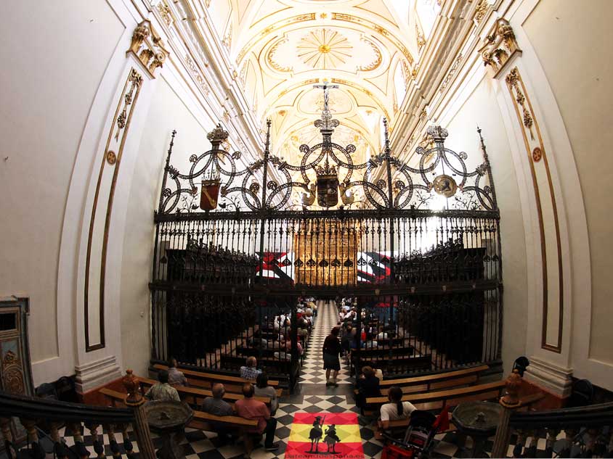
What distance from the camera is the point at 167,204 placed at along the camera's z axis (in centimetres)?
726

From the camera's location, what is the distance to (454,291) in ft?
18.7

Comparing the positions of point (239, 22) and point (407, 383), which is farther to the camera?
point (239, 22)

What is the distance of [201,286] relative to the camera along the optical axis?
591cm

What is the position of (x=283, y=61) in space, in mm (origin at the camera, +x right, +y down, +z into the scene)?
(-1010, -7418, 15147)

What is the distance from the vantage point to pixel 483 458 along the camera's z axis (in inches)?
121

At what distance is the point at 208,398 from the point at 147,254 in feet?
10.2

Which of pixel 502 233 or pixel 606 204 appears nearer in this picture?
pixel 606 204

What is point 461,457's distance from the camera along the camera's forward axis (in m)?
3.72

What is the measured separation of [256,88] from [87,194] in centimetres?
1201

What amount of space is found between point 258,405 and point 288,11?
12.8 m

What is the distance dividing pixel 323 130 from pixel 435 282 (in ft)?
11.2

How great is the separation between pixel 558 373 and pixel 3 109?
23.8ft

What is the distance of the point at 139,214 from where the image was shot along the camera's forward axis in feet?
20.0

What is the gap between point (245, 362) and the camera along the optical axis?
6558mm

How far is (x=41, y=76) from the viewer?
13.5ft

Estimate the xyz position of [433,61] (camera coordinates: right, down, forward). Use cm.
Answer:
(333, -440, 892)

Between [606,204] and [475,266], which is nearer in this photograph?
[606,204]

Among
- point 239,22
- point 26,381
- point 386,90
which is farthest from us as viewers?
point 386,90

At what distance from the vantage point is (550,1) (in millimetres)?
4709

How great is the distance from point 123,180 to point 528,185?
20.9 ft

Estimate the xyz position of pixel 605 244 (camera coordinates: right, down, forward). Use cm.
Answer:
(349, 18, 397)

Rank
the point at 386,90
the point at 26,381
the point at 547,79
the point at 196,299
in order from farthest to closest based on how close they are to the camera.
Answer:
1. the point at 386,90
2. the point at 196,299
3. the point at 547,79
4. the point at 26,381
